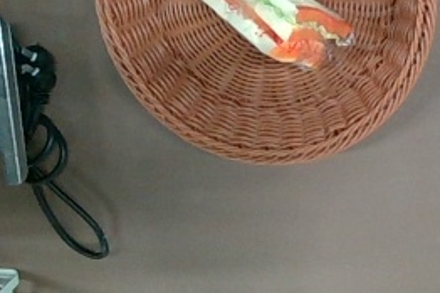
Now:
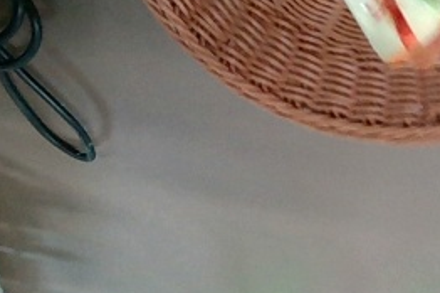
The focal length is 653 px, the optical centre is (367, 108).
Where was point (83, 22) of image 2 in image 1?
[94, 141]
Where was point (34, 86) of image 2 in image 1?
[61, 195]
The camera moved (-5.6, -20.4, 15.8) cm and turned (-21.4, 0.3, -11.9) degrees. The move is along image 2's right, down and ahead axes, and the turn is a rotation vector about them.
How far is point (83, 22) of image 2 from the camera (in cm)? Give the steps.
Match in image 1: (94, 141)
Lens distortion: small
With the camera's turn undone = (94, 141) rotated by (21.4, -0.3, 11.9) degrees = (96, -173)
Shift in y = -173 - 22 = -195 px
Pixels from centre = -173 - 108 = -281 px
Depth = (focal length * move down - pixels from centre * move ahead) / shift = (653 * (-20.4) - (-281) * 15.8) / (-195) = (-13321.2 - (-4439.8)) / (-195) = -8881.4 / (-195) = 45.5 cm
